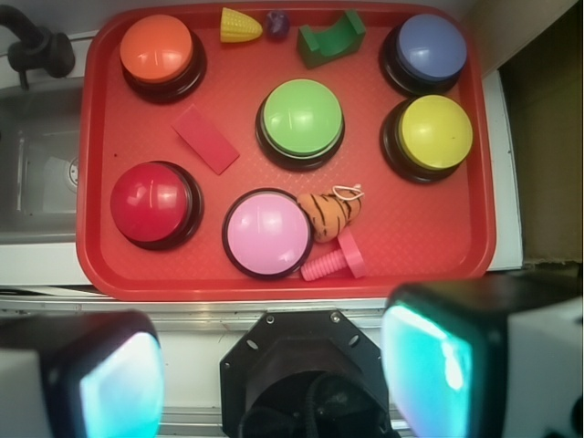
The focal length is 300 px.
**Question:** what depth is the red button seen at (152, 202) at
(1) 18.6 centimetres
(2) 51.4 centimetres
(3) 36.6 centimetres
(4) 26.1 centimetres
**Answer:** (4) 26.1 centimetres

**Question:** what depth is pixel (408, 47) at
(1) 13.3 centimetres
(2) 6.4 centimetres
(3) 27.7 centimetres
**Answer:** (3) 27.7 centimetres

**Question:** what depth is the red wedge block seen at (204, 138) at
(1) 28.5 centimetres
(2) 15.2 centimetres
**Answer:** (1) 28.5 centimetres

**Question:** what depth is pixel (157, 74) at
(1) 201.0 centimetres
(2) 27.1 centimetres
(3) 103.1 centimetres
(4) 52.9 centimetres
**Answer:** (2) 27.1 centimetres

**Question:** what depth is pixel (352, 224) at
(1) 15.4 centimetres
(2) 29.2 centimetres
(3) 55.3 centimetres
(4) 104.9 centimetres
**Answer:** (2) 29.2 centimetres

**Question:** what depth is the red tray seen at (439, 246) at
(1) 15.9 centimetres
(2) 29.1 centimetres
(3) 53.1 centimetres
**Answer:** (2) 29.1 centimetres

